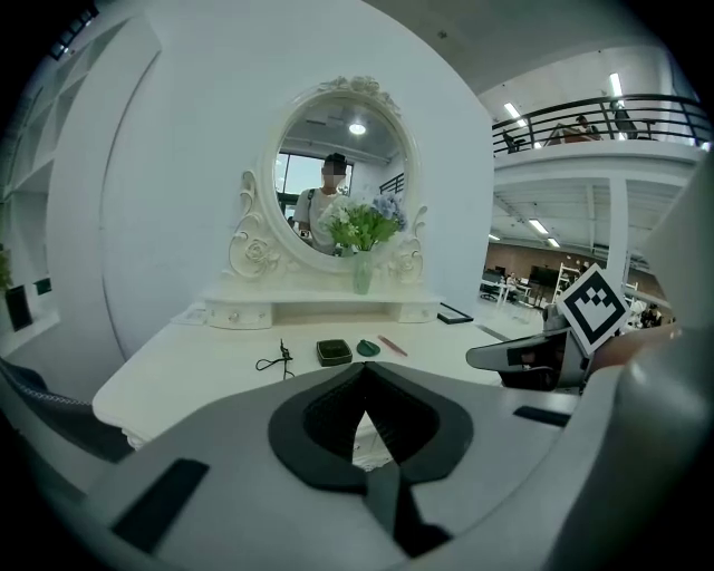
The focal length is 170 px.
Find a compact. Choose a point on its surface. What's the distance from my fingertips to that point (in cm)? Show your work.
Where the fingertips would meet: pixel (369, 361), depth ≈ 11.0 cm
Compact: pixel (333, 354), depth ≈ 31.8 cm
Forward = object depth - fingertip depth = 31.8 - 11.0 = 20.8 cm
Right of the fingertips ≈ -5.7 cm
Down from the fingertips ≈ 8.7 cm
Distance = sqrt(forward^2 + right^2 + down^2) = sqrt(20.8^2 + (-5.7)^2 + 8.7^2) = 23.3 cm
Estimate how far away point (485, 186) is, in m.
0.76
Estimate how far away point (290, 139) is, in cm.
41.0
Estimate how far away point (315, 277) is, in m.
0.52
